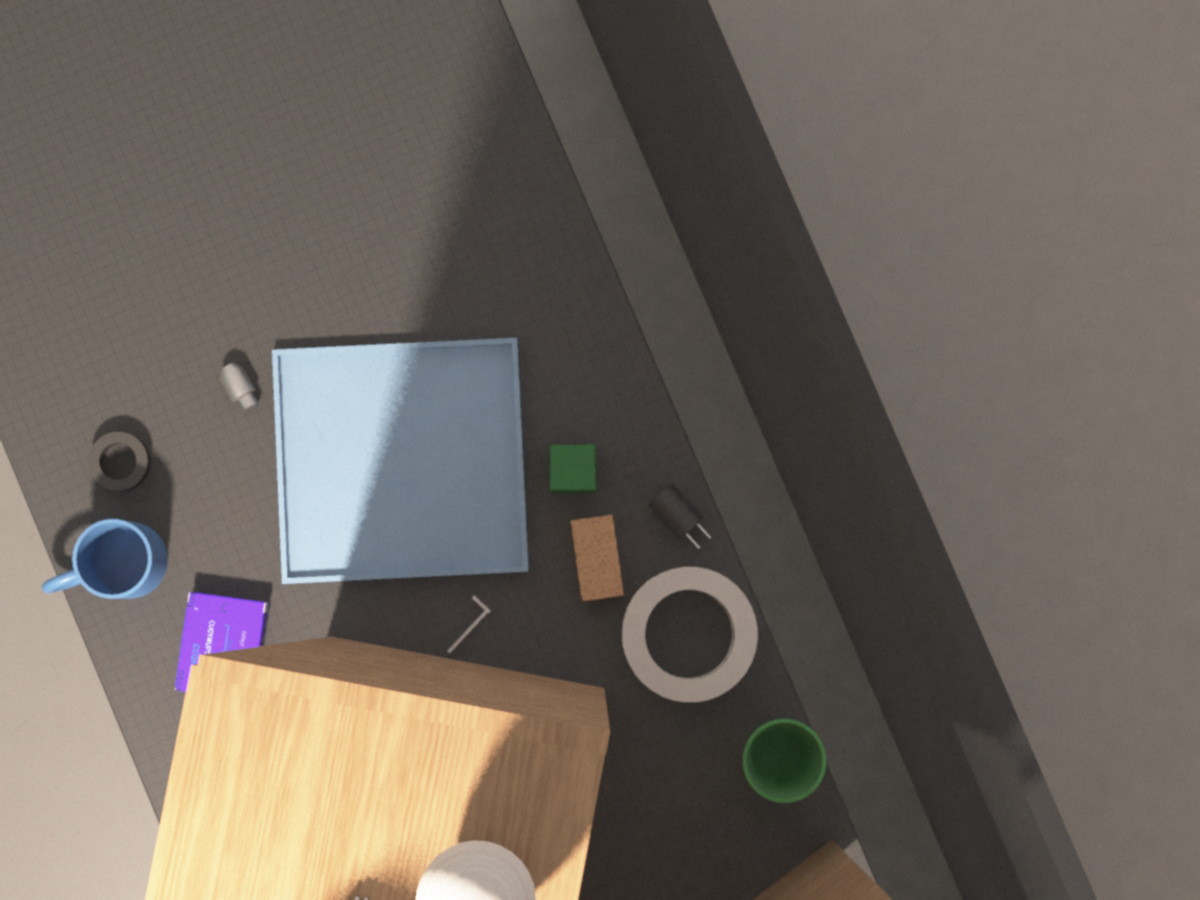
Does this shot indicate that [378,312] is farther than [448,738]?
Yes

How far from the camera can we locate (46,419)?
7.415ft

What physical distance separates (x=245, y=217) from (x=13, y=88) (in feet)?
0.761

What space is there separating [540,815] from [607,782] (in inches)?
29.64

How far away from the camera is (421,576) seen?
2241mm

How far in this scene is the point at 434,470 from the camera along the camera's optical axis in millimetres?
2256

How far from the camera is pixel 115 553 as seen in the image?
2250mm

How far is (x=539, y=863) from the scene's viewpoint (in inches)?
58.83

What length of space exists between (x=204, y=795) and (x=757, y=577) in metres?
1.650

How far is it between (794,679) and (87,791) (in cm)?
84.2

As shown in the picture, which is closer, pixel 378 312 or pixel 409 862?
pixel 409 862

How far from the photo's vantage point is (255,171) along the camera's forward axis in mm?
2273

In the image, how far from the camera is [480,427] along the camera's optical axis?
2.258 meters

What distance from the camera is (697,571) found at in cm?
220.6

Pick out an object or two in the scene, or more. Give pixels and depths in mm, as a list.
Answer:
- box (597, 558): 2234 mm

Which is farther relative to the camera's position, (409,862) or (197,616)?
(197,616)

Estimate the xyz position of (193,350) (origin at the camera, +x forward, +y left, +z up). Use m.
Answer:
(2.264, 0.352, 0.086)

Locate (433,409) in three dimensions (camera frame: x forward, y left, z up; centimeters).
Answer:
(225.9, 14.4, 3.5)
